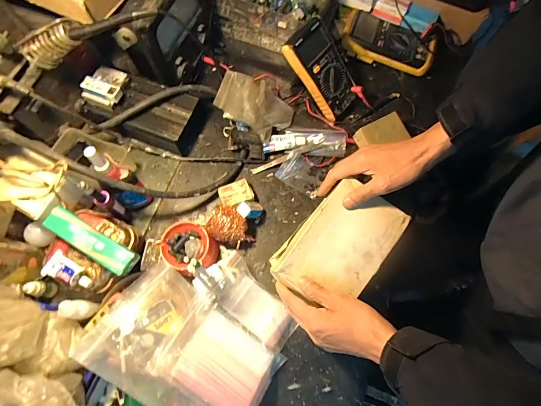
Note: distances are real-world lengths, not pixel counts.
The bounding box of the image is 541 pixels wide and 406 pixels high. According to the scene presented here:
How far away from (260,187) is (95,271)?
0.300m

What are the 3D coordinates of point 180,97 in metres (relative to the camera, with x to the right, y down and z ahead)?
(-0.163, -0.191, 0.590)

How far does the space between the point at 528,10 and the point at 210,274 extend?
51.7 cm

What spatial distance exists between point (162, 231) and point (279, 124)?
0.291 meters

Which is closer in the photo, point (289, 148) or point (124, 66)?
point (289, 148)

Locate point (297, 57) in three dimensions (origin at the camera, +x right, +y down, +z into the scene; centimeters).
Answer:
(4.6, -24.8, 55.2)

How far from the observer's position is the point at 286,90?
67.7cm

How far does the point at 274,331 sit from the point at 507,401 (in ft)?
0.979

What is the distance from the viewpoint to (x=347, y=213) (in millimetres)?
471

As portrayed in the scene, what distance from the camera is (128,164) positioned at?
1.938 ft

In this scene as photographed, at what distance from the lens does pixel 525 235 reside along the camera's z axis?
41.2cm

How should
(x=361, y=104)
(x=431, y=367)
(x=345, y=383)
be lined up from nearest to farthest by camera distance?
(x=431, y=367) → (x=345, y=383) → (x=361, y=104)

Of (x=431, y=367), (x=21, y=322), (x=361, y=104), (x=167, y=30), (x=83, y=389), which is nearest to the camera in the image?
(x=431, y=367)

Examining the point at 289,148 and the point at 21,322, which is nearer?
the point at 21,322

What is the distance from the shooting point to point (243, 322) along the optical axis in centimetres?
48.6

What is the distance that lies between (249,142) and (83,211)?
0.982 feet

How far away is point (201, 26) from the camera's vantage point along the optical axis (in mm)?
612

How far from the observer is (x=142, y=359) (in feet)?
1.511

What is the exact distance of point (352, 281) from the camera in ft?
1.503

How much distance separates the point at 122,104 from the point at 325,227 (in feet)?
1.378

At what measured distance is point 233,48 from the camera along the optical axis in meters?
0.696

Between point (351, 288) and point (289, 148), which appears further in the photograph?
point (289, 148)

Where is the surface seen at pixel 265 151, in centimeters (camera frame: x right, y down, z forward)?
(-0.9, -9.6, 60.0)
